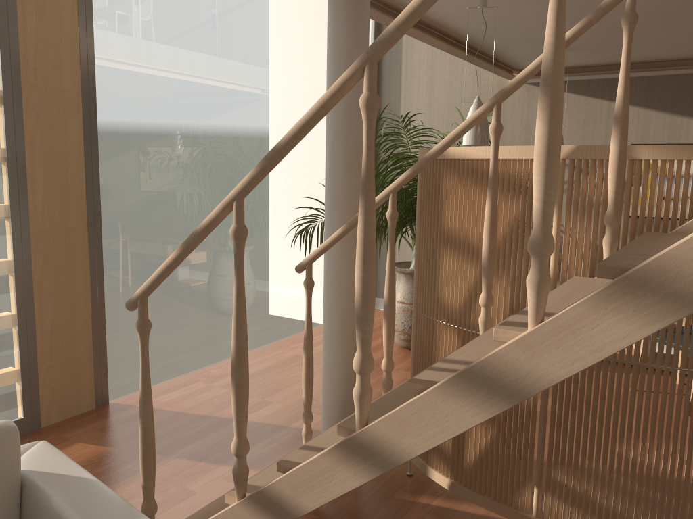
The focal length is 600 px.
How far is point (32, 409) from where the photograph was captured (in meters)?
3.46

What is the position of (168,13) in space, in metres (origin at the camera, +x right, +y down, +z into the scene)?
(-1.19, -1.66, 4.03)

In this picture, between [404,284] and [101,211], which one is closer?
[101,211]

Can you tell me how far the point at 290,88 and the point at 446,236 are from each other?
3050 mm

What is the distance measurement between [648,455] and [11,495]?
2153 mm

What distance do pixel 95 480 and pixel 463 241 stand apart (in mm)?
1651

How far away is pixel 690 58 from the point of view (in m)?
4.79

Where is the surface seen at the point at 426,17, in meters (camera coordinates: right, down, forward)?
(0.50, -1.50, 3.72)

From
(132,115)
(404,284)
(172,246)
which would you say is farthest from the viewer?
(404,284)

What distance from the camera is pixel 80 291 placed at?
3650mm

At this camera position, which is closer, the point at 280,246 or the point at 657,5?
the point at 657,5

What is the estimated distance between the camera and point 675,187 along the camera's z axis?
6.74 ft

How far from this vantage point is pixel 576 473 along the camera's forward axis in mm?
2337

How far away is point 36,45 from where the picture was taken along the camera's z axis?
10.8 feet

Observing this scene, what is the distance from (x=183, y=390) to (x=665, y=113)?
14.6ft

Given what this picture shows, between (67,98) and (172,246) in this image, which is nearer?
(67,98)

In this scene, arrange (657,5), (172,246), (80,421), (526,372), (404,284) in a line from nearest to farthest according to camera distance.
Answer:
(526,372)
(657,5)
(80,421)
(172,246)
(404,284)

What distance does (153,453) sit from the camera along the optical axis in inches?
79.8

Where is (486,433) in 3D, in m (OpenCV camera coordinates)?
(0.60, 0.74, 2.56)

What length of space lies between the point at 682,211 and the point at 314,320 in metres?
4.15

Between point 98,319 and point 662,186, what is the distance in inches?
127

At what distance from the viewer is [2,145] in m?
3.18

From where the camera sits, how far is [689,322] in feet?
6.89
